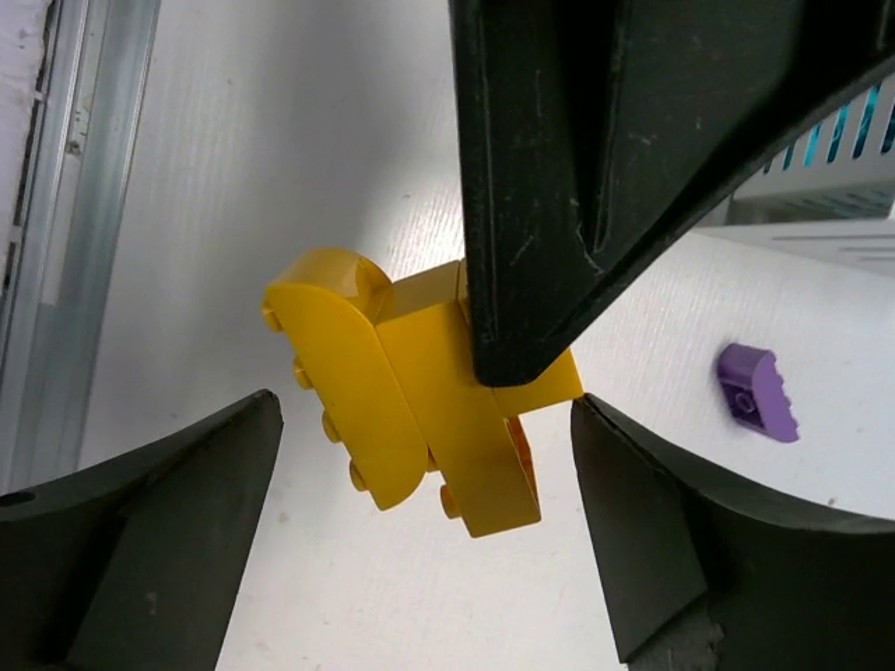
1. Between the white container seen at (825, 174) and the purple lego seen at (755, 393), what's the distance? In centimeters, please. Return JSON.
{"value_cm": 13.3}
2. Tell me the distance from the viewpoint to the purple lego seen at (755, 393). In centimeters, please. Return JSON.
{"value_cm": 32.6}
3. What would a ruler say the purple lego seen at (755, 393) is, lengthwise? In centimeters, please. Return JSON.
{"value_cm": 6.0}
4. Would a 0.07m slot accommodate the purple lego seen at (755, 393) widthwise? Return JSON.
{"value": true}
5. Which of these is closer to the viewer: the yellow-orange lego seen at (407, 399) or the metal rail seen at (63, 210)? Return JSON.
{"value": "yellow-orange lego"}
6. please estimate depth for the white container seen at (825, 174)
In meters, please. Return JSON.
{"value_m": 0.249}
